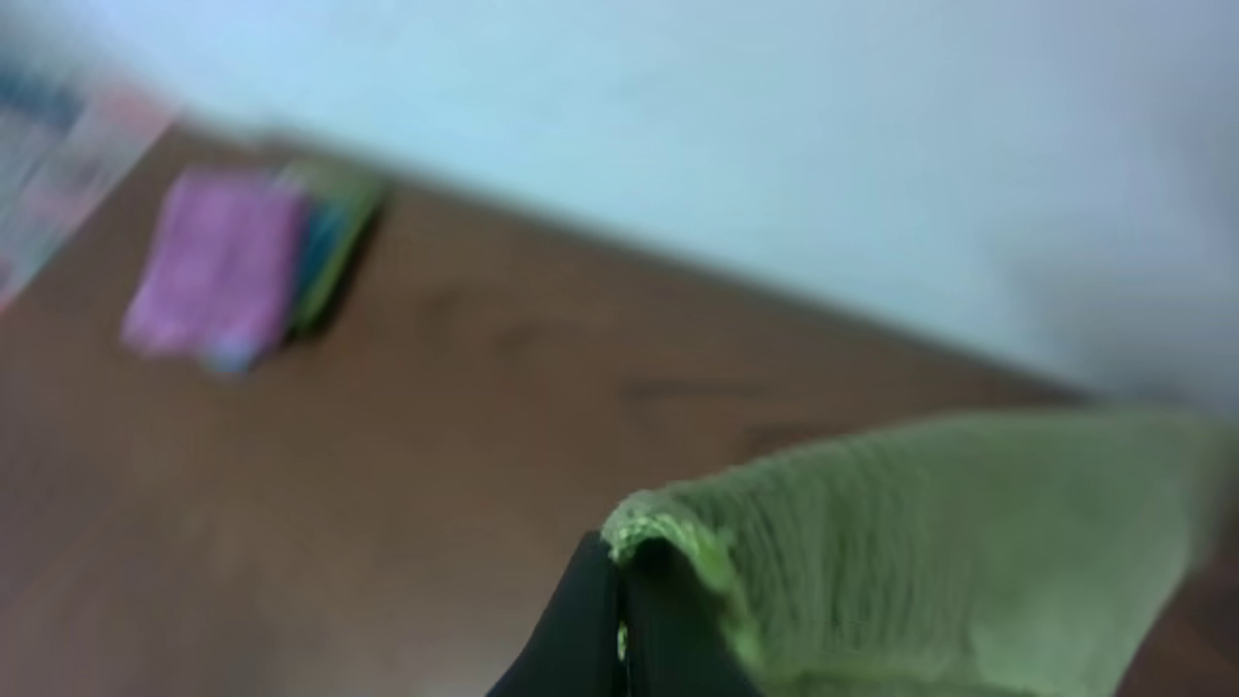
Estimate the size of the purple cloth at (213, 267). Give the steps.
Real span ≈ 14.9 cm
Opposite edges: (201, 352), (228, 172)
Span in the image = √((228 − 201)² + (352 − 172)²) = 182 px
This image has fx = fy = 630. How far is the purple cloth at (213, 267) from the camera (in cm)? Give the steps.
Depth = focal length × real span / span in the image = 630 × 14.9 / 182 = 51.6 cm
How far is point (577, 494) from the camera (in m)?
0.422
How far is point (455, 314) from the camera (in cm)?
51.7
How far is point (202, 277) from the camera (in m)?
0.494
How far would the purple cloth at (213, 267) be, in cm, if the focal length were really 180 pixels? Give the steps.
Depth = focal length × real span / span in the image = 180 × 14.9 / 182 = 14.7 cm
